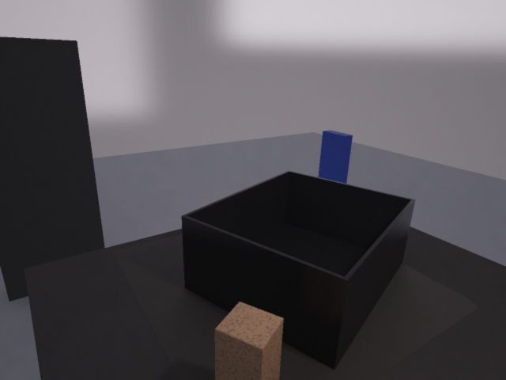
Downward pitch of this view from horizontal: 20°
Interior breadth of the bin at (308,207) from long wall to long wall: 0.244 meters
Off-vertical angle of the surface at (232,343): 0°
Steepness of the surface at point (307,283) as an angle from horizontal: 90°
